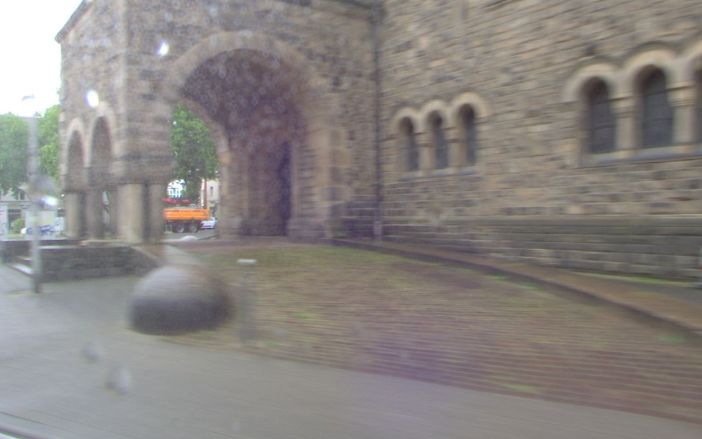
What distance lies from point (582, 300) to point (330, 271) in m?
4.69

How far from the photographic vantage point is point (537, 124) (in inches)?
493

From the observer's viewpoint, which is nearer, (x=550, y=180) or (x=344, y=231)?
(x=550, y=180)

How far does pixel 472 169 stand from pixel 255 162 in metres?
8.17

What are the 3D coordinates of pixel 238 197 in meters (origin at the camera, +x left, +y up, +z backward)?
(3.92, 0.72, -19.89)

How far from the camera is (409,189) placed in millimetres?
15648

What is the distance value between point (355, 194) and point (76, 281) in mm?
7608

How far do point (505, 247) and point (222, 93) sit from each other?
1033cm

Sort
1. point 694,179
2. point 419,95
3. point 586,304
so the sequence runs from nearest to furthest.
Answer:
point 586,304
point 694,179
point 419,95

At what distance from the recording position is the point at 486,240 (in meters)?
13.5

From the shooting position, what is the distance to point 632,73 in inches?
433

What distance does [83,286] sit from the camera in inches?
417

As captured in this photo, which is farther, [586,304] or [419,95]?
[419,95]

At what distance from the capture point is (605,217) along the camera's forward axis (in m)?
11.3

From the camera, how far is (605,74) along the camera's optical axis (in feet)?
37.4

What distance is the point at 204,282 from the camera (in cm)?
714

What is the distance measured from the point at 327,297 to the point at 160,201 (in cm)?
600

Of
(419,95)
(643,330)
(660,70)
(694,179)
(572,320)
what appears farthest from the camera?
(419,95)

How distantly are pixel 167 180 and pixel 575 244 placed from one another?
28.9 feet

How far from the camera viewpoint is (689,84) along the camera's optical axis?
33.6ft

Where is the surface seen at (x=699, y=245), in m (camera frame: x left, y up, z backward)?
(-5.79, -0.42, -9.99)

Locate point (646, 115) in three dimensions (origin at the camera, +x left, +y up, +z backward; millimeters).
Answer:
(-5517, 1880, -11184)
